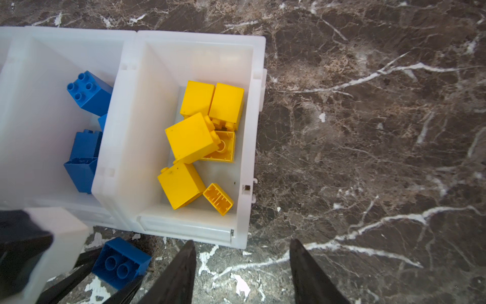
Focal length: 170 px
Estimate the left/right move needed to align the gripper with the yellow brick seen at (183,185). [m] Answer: Left 0.059 m
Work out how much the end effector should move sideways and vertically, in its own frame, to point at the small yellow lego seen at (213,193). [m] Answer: Left 0.029 m, down 0.036 m
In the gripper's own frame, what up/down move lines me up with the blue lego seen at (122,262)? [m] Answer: Down 0.096 m
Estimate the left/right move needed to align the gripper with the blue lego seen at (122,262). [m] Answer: Left 0.128 m
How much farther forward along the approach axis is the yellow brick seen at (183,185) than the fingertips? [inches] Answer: 3.3 in
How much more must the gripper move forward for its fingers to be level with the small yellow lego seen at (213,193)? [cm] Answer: 8.8 cm
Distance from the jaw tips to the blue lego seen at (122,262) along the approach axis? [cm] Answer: 5.5 cm
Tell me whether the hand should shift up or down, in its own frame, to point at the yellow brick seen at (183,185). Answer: Down
